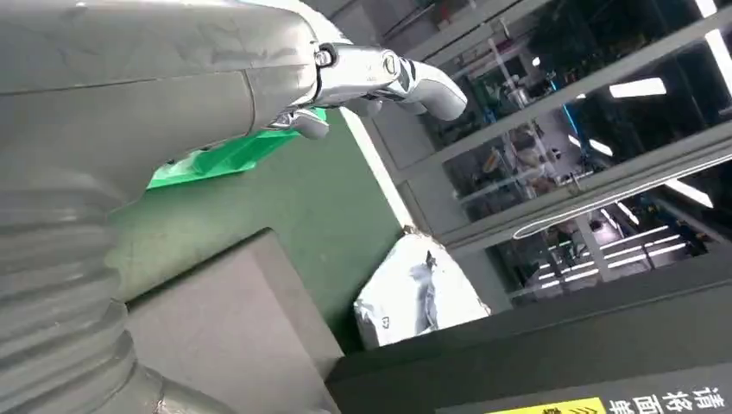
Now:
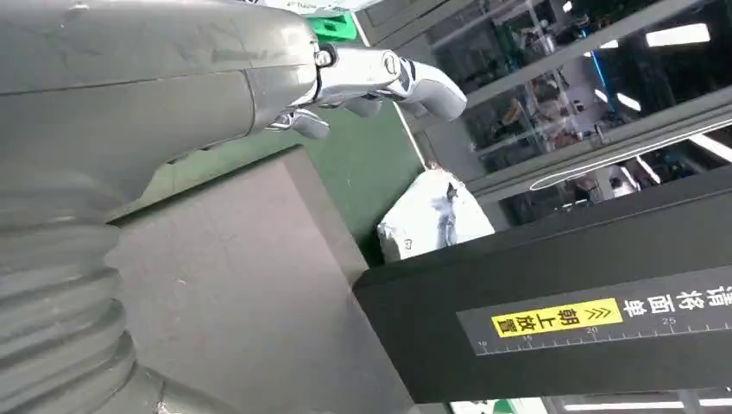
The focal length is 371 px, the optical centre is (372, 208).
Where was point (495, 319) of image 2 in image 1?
out of view
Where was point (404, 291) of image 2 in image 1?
[379, 385]
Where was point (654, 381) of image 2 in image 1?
out of view
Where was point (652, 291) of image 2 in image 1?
[638, 391]
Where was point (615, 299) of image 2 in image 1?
[600, 399]
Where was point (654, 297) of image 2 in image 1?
[640, 398]
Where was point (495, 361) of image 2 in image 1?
out of view
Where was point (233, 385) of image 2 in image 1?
out of view
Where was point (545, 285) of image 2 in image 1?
[526, 383]
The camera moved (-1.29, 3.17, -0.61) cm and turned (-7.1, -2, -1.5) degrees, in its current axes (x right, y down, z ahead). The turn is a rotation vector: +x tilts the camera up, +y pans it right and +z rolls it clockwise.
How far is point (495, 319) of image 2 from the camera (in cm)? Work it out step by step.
In image 1: out of view, so can't triangulate
Depth by eye ≈ 26.8 cm
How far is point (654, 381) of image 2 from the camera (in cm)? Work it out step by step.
In image 1: out of view, so can't triangulate
Depth by eye ≈ 23.9 cm
